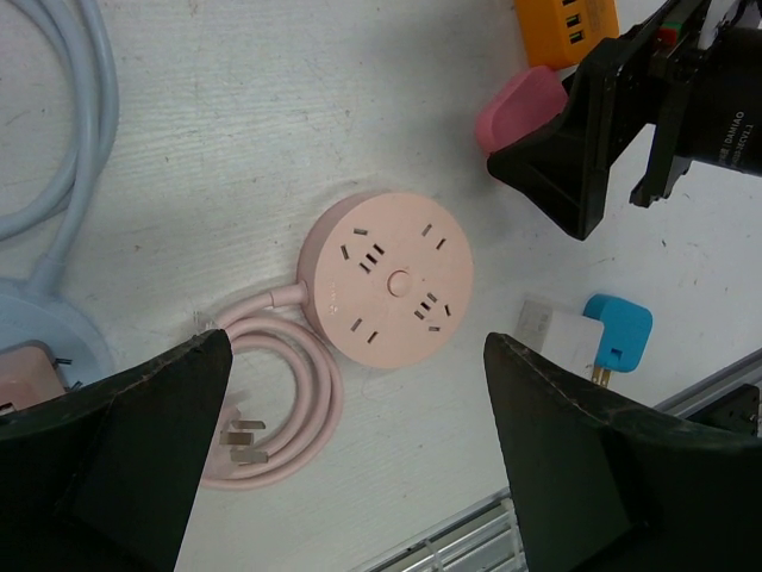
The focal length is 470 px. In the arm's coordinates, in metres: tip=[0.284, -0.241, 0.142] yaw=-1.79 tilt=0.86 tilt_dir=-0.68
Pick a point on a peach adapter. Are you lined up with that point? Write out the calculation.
Peach adapter: at (385, 273)
Where the gripper would land if it went straight down: (266, 295)
Gap right in the picture ≈ 0.060 m
Gap up in the picture ≈ 0.009 m
Picture right, in the arm's axes = (cos(yaw), sin(yaw)) = (cos(-1.79), sin(-1.79)) = (-0.217, -0.976)
Picture up, in the arm's axes = (-sin(yaw), cos(yaw)) = (0.976, -0.217)
Move = gap right × picture right + gap up × picture up = 0.060 × (-0.217, -0.976) + 0.009 × (0.976, -0.217) = (-0.004, -0.061) m
New position = tip + move = (0.284, -0.241) + (-0.004, -0.061) = (0.280, -0.302) m
Length of the move = √((-0.004)² + (-0.061)²) = 0.061 m
Lined up (within 0.02 m)? 0.061 ≥ 0.02, so no
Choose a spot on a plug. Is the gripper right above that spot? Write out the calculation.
Plug: at (30, 381)
Where the gripper would land if it went straight down: (266, 295)
Gap right in the picture ≈ -0.098 m
Gap up in the picture ≈ -0.017 m
Picture right, in the arm's axes = (cos(yaw), sin(yaw)) = (cos(-1.79), sin(-1.79)) = (-0.217, -0.976)
Picture up, in the arm's axes = (-sin(yaw), cos(yaw)) = (0.976, -0.217)
Move = gap right × picture right + gap up × picture up = -0.098 × (-0.217, -0.976) + (-0.017) × (0.976, -0.217) = (0.005, 0.099) m
New position = tip + move = (0.284, -0.241) + (0.005, 0.099) = (0.289, -0.142) m
Length of the move = √(0.005² + 0.099²) = 0.099 m
Lined up (within 0.02 m)? 0.099 ≥ 0.02, so no
